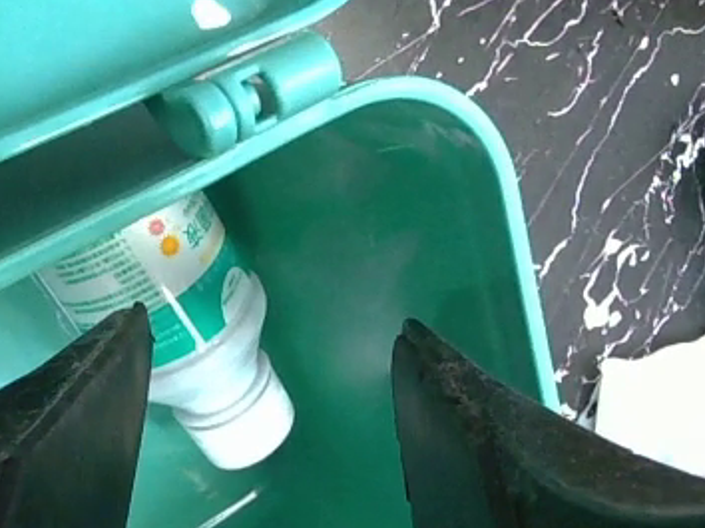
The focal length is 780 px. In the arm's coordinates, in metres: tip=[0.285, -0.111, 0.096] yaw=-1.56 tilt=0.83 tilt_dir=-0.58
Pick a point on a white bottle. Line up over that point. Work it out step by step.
White bottle: at (174, 262)
Spot straight below the gripper: (192, 292)
Offset right in the image ≈ -0.004 m
Offset up in the image ≈ 0.008 m
Image right, in the arm's axes = (cos(yaw), sin(yaw)) = (cos(-1.56), sin(-1.56)) = (0.011, -1.000)
Image up, in the arm's axes = (-sin(yaw), cos(yaw)) = (1.000, 0.011)
Move = offset right * image right + offset up * image up = -0.004 * (0.011, -1.000) + 0.008 * (1.000, 0.011) = (0.008, 0.004) m
Goal = tip + move = (0.285, -0.111) + (0.008, 0.004) = (0.293, -0.107) m
Distance to move = sqrt(0.008^2 + 0.004^2) = 0.009 m
Lined up already (within 0.02 m)? 0.009 < 0.02, so yes
